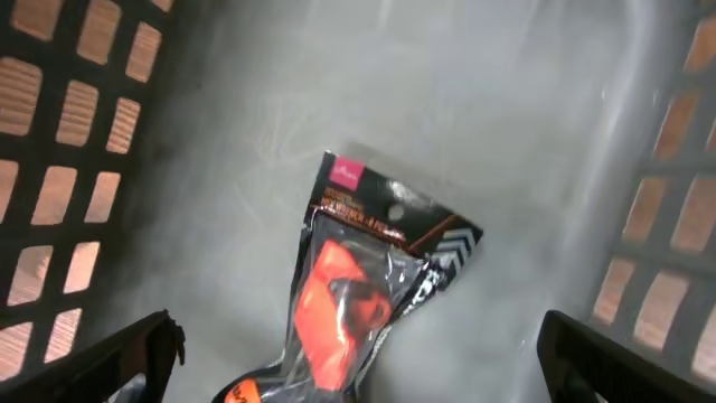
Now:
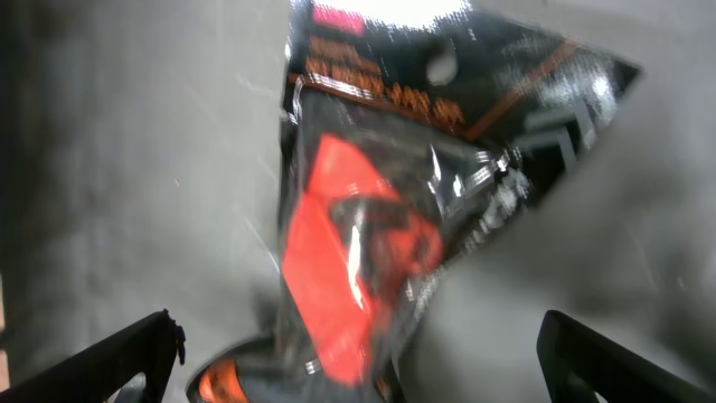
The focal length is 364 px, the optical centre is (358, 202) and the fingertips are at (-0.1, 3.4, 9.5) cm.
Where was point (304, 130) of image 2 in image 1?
[316, 236]
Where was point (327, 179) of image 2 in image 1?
[327, 266]
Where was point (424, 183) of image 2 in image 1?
[382, 274]
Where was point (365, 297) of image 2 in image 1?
[345, 338]
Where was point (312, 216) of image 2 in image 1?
[316, 287]
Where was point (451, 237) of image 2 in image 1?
[395, 306]
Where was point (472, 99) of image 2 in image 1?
[411, 230]
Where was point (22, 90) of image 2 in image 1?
[131, 190]
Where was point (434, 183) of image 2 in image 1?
[388, 274]
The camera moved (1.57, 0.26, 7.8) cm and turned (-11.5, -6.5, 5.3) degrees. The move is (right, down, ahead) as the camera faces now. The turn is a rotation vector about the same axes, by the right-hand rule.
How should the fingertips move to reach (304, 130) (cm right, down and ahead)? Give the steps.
In image 1: (316, 236)
Lens distortion: small
Corrected for the turn = (316, 236) rotated by (11.5, 6.5, -5.3) degrees = (357, 165)
Disparity in x = 357 − 304 = 53 px
Pixels from centre = 357 − 358 = -1 px
Depth = (focal length × move right − pixels from centre × move ahead) / disparity = (364 × 1.57 − (-1) × 7.8) / 53 = (571.48 − (-7.8)) / 53 = 579.28 / 53 = 10.9 cm
Right of the camera = (x − centre x) × depth / focal length = (304 − 358) × 10.9 / 364 = -1.6 cm
Down from the camera = (y − centre y) × depth / focal length = (130 − 202) × 10.9 / 364 = -2.2 cm
Offset = (right, down, depth) − fingertips = (-1.6, -2.2, 10.9) − (-0.1, 3.4, 9.5) = (-1.5, -5.6, 1.4) cm
Between the fingers? no
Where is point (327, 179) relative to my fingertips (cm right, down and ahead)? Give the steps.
In image 1: (327, 266)
Lens distortion: small
Corrected for the turn = (327, 266) rotated by (11.5, 6.5, -5.3) degrees = (371, 193)
Disparity in x = 371 − 327 = 44 px
Pixels from centre = 371 − 358 = 13 px
Depth = (focal length × move right − pixels from centre × move ahead) / disparity = (364 × 1.57 − 13 × 7.8) / 44 = (571.48 − 101.4) / 44 = 470.08 / 44 = 10.7 cm
Right of the camera = (x − centre x) × depth / focal length = (327 − 358) × 10.7 / 364 = -0.9 cm
Down from the camera = (y − centre y) × depth / focal length = (179 − 202) × 10.7 / 364 = -0.7 cm
Offset = (right, down, depth) − fingertips = (-0.9, -0.7, 10.7) − (-0.1, 3.4, 9.5) = (-0.8, -4.1, 1.2) cm
Between the fingers? no
